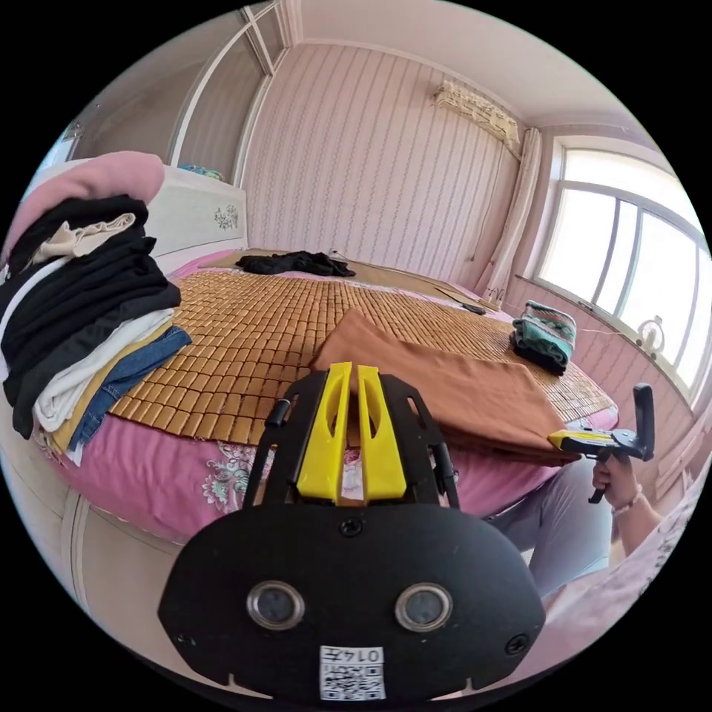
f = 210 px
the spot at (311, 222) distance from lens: 6.5 feet
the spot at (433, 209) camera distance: 6.6 feet
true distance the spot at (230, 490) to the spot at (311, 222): 8.2 feet
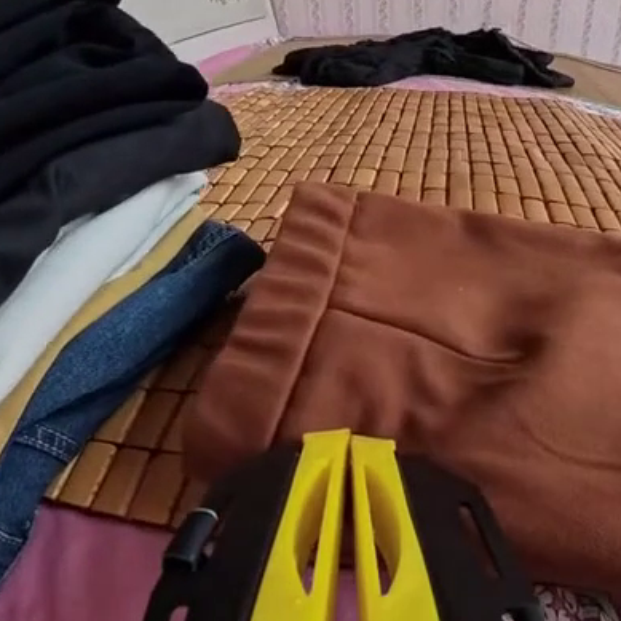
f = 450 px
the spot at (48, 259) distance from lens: 0.7 feet
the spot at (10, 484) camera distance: 0.7 feet
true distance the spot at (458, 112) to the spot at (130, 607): 3.0 feet
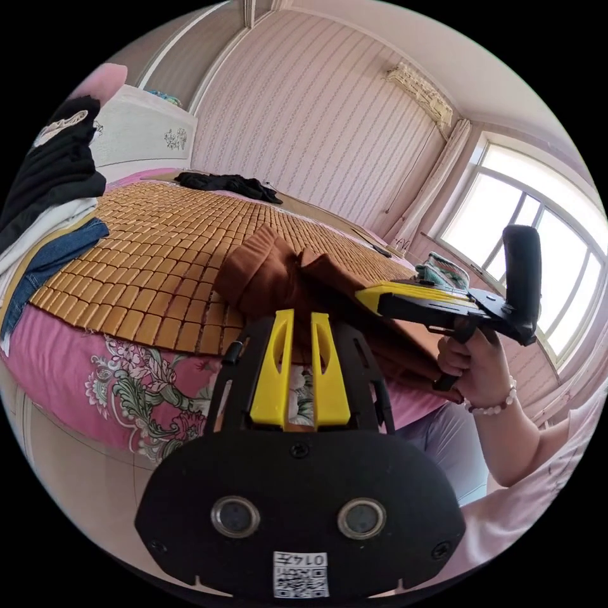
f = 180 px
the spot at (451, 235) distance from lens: 6.7 feet
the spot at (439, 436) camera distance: 1.3 feet
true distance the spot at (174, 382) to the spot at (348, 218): 9.3 feet
